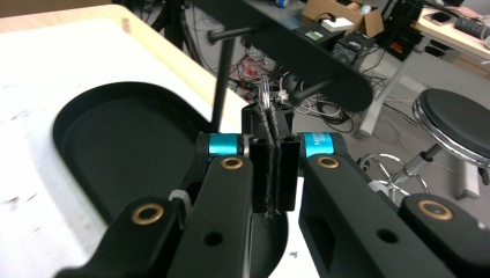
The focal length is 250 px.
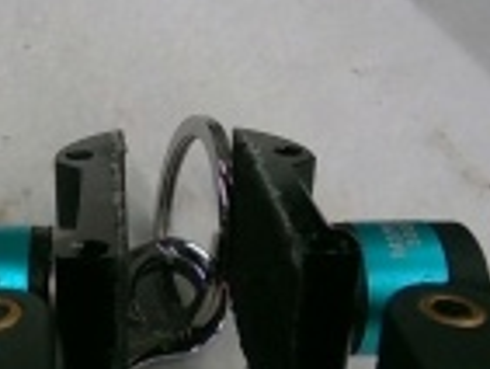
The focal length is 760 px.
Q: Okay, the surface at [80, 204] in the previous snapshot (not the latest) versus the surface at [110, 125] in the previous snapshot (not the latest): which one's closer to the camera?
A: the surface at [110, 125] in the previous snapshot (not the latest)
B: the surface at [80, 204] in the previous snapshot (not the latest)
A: B: the surface at [80, 204] in the previous snapshot (not the latest)
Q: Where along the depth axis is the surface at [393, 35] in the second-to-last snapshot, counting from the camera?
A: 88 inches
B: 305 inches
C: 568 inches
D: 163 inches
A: A: 88 inches
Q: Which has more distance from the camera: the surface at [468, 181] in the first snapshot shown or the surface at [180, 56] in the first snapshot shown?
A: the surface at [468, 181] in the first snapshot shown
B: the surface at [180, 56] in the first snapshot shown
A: A: the surface at [468, 181] in the first snapshot shown
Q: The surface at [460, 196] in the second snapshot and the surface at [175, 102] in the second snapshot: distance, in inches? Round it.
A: 2 inches
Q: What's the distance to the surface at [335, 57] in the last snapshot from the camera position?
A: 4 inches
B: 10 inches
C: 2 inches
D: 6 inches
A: D: 6 inches
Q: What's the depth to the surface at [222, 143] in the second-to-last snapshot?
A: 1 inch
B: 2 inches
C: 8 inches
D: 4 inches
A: D: 4 inches
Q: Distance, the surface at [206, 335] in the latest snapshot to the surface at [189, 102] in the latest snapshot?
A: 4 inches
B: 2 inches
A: B: 2 inches
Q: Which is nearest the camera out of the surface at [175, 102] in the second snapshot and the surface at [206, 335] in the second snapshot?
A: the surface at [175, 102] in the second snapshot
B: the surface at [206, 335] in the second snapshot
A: B: the surface at [206, 335] in the second snapshot
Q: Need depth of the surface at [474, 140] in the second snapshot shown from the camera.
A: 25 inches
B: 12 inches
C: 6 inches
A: C: 6 inches
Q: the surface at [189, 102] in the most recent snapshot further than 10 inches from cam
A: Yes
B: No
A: B: No
